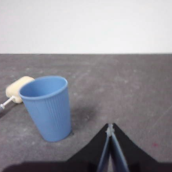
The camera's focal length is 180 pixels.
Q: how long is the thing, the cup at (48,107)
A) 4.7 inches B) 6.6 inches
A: A
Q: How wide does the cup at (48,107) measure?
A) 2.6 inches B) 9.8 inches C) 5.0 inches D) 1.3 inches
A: A
